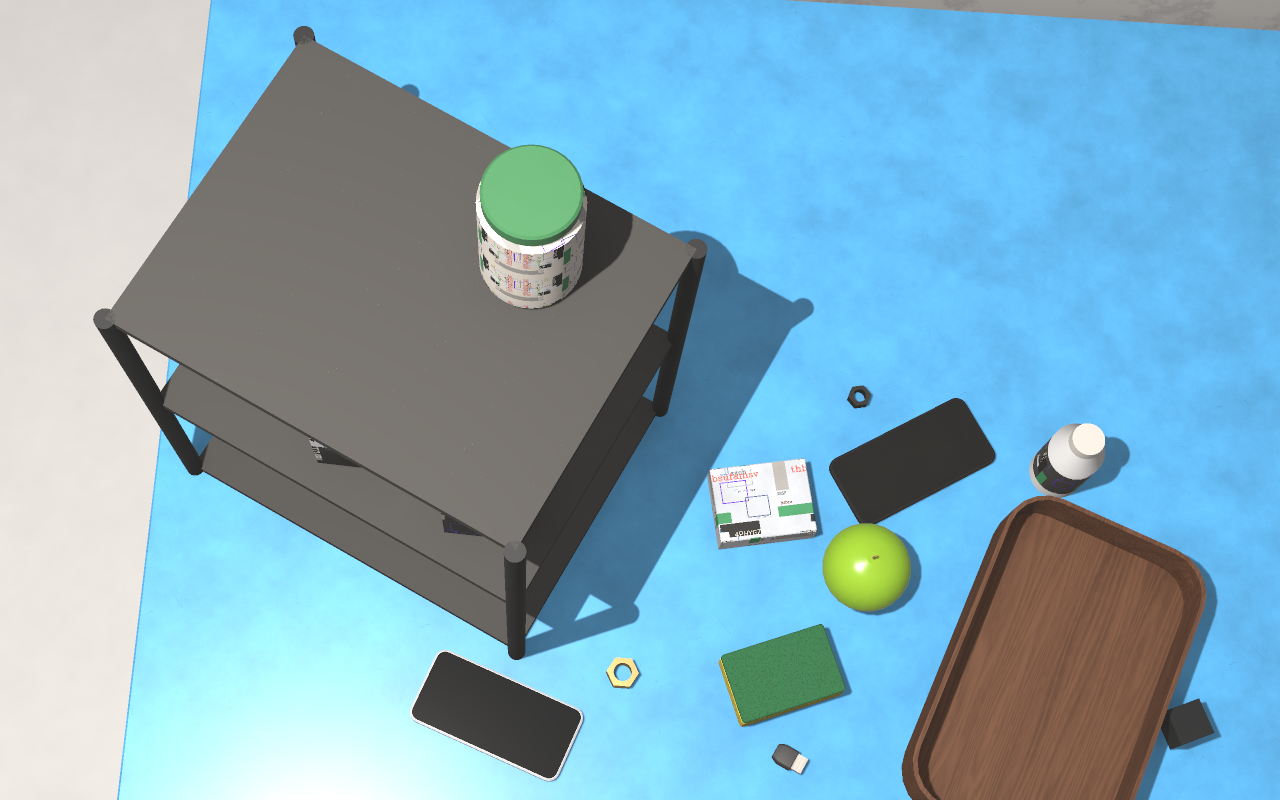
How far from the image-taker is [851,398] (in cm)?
183.3

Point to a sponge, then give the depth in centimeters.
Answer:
(781, 675), 172.9 centimeters

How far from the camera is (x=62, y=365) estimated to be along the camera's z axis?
2.500 m

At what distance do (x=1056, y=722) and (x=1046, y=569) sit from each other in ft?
0.472

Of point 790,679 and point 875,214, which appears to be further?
point 875,214

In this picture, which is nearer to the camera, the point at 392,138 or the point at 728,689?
the point at 392,138

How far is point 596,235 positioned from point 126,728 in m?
0.657

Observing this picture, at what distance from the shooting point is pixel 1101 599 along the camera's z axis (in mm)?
1795

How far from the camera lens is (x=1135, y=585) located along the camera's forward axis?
1801 mm

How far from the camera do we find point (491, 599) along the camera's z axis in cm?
175.5

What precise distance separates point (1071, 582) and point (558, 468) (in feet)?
2.089

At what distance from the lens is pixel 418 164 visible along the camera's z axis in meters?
1.447

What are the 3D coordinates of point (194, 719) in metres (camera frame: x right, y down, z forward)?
(-0.401, 0.287, 1.716)

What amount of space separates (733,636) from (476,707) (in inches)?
9.66

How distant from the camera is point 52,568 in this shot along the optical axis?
2.419m

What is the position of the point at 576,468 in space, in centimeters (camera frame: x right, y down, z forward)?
(-5.3, 5.7, 159.0)

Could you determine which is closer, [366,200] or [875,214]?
[366,200]

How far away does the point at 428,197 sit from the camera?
4.724 ft
